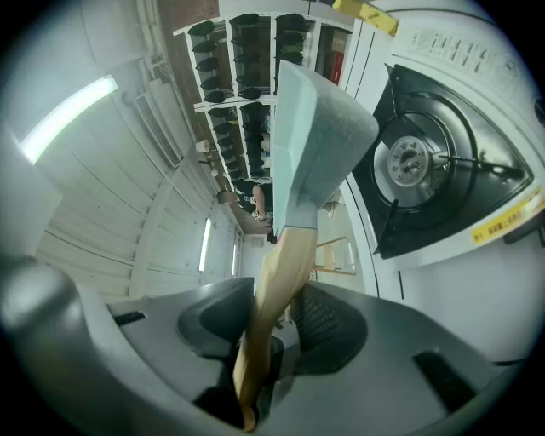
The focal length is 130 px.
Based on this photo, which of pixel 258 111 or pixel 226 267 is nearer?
pixel 258 111

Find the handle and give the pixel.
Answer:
(271,299)

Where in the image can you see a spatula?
(323, 120)

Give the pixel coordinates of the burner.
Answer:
(415,164)

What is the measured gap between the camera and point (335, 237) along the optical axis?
1965 mm

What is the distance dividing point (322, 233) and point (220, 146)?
2.412 meters

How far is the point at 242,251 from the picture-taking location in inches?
180.42

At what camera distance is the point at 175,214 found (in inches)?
85.53

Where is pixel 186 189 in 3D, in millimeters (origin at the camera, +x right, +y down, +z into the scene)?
(-1920, -608, 2474)

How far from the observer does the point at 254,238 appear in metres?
4.857

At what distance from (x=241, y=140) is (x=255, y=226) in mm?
3337

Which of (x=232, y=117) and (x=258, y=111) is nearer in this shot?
(x=258, y=111)

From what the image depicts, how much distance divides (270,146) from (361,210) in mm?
1930

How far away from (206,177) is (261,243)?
2941 millimetres

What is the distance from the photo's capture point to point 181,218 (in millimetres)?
2355

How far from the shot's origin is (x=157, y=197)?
5.385ft

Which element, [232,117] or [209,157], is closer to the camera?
[232,117]

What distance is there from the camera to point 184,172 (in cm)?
236.3

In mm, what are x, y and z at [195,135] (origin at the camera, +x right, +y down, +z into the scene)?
(-1537, -1604, 2053)

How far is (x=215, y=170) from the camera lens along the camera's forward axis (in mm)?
2376
